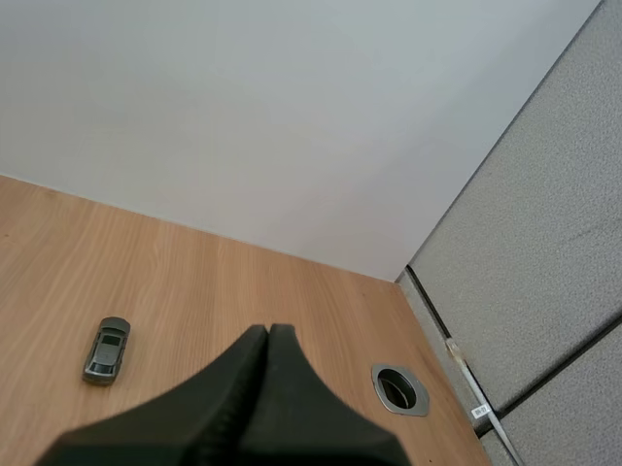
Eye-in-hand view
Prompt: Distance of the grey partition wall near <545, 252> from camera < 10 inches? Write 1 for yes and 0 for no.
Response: 0

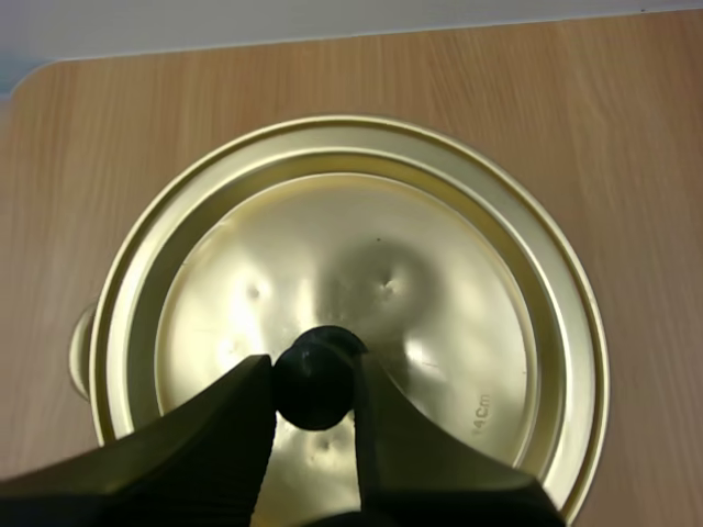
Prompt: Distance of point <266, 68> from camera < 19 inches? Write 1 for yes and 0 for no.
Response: 1

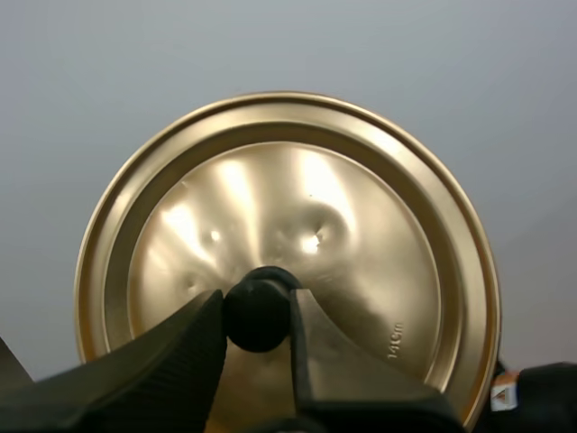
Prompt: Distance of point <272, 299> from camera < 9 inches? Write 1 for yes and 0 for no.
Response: 1

